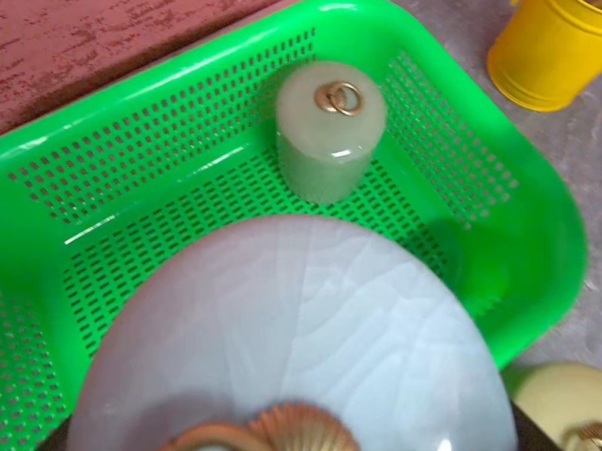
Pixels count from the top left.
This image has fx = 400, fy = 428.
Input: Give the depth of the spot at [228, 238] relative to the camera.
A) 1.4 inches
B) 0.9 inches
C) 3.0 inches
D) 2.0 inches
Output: C) 3.0 inches
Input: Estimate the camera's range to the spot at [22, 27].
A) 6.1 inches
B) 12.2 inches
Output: B) 12.2 inches
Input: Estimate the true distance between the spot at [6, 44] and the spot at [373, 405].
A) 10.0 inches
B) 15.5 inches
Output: B) 15.5 inches
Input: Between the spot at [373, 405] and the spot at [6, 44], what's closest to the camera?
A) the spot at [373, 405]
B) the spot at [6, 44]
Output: A) the spot at [373, 405]
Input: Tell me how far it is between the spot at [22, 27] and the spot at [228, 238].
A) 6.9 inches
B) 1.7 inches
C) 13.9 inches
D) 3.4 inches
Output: C) 13.9 inches
